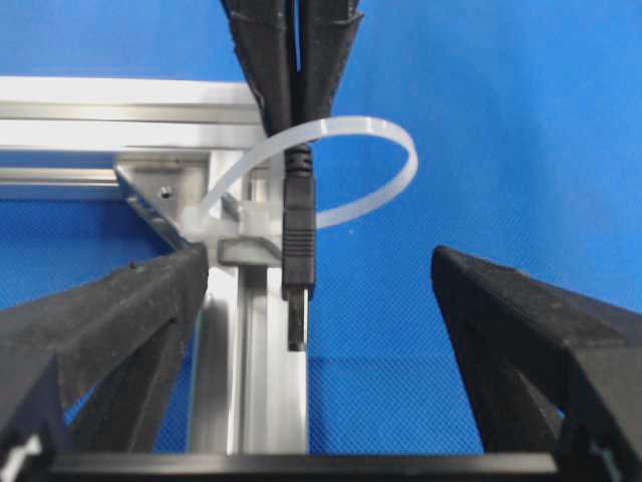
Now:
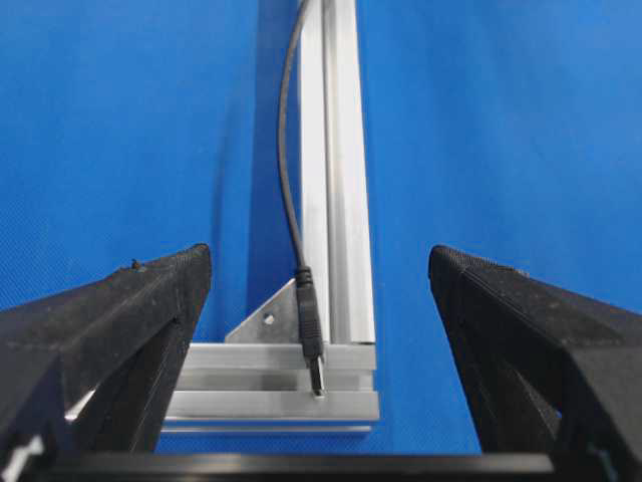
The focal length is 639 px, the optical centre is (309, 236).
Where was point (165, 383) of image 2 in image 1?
on the gripper
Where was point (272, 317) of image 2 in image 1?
out of view
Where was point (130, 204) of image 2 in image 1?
out of view
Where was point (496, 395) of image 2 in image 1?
on the gripper
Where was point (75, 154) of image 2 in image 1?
out of view
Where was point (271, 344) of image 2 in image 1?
out of view
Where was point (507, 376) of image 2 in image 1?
on the gripper
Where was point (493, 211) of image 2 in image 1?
out of view
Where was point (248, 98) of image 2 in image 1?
out of view
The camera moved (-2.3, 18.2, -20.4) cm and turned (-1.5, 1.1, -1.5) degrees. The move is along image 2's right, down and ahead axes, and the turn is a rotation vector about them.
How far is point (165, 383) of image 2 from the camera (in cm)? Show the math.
Same point in image 1: it moves with the camera, so can't triangulate
Depth by eye ≈ 12.7 cm
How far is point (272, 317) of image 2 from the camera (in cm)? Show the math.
Same point in image 1: out of view, so can't triangulate
Depth by eye ≈ 26.9 cm
